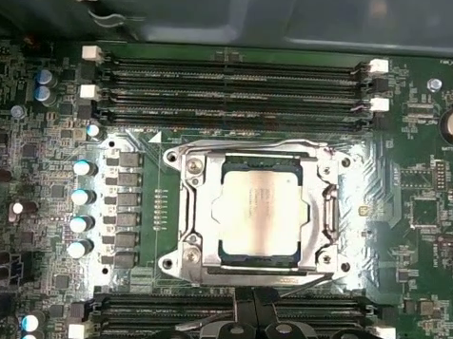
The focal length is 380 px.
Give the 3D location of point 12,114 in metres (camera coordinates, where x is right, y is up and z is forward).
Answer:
(-0.112, 0.029, 0.196)

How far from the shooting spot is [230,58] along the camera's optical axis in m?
0.206

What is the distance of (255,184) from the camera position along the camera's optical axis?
195 millimetres

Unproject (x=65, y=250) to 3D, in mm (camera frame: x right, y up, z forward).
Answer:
(-83, -42, 195)

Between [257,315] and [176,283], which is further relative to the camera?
[176,283]

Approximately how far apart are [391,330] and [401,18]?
150 mm

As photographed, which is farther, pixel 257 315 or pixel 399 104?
pixel 399 104

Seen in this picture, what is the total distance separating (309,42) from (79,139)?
133 mm

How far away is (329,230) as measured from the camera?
0.197 meters

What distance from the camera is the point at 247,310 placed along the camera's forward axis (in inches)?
5.38

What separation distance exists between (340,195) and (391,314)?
63mm

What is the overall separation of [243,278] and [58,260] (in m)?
0.095

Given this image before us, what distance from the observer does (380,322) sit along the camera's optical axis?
0.185 m

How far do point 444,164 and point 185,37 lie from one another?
6.30 inches

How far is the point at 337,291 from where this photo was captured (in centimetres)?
20.1

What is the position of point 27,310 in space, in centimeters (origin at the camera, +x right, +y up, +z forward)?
(-10.1, -7.2, 19.2)

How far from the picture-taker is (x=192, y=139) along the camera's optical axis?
0.203 meters

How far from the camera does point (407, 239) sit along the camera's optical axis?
0.672 ft

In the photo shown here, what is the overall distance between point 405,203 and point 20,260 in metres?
0.201

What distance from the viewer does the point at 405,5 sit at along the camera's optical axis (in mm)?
162
